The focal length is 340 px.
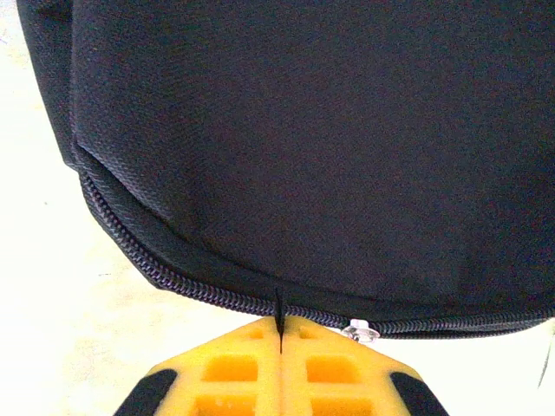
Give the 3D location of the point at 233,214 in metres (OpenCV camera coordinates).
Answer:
(-0.019, 0.003, 0.149)

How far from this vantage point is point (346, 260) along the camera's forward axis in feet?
0.526

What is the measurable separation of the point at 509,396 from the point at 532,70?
21.1 centimetres

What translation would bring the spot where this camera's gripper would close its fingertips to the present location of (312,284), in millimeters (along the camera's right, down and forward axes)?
(15, 5, 59)

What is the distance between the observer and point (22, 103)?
13.8 centimetres

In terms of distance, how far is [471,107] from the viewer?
0.560 ft

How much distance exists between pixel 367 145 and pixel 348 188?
0.023 meters

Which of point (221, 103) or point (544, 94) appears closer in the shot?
point (221, 103)

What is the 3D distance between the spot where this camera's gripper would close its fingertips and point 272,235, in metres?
0.061

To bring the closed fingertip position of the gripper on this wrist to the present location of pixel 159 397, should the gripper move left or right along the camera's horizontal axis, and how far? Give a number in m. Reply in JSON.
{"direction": "left", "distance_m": 0.021}

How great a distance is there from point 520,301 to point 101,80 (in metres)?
0.221

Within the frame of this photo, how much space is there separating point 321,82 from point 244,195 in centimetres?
6.2

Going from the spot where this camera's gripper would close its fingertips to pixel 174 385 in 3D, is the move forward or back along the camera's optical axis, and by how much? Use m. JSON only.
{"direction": "back", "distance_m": 0.035}

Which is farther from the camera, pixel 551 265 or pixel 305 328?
pixel 551 265

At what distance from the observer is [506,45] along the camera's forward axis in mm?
169

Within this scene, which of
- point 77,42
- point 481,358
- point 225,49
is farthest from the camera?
point 481,358

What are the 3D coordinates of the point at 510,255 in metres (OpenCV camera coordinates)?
(0.126, 0.026, 0.183)

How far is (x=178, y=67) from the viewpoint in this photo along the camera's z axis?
0.139m

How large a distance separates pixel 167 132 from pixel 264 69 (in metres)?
0.050

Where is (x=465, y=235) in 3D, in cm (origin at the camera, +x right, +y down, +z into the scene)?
(9.9, 1.5, 17.9)

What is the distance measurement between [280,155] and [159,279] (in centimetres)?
7.3

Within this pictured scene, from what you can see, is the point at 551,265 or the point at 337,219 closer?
the point at 337,219

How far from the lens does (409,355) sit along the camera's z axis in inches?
8.13

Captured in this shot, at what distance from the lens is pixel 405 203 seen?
0.556 feet

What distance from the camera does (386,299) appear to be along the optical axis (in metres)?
0.161

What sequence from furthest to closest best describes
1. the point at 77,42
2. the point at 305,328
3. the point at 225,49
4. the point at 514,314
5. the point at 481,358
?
the point at 481,358 > the point at 514,314 > the point at 225,49 > the point at 77,42 > the point at 305,328

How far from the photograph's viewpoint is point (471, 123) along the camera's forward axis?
0.566 feet
